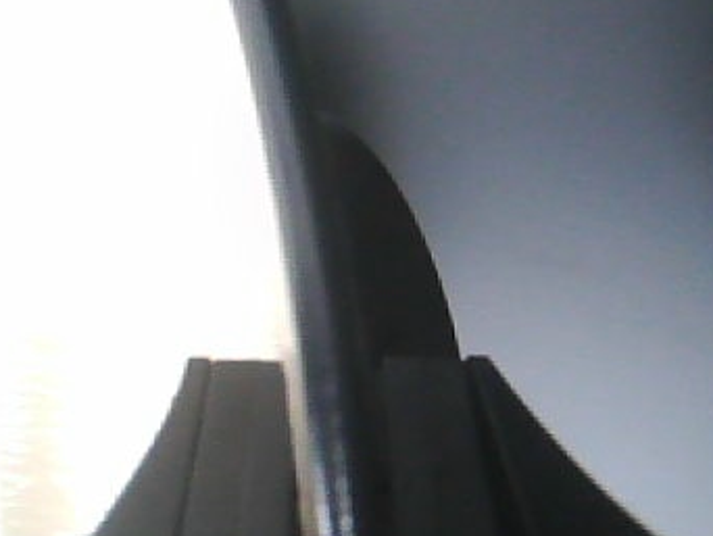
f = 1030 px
| closer to camera (point [438, 295] vs point [38, 7]) | point [38, 7] |
| closer to camera (point [482, 184] vs point [255, 7]) | point [255, 7] |
| closer to camera (point [605, 188] vs point [211, 522]) | point [211, 522] |
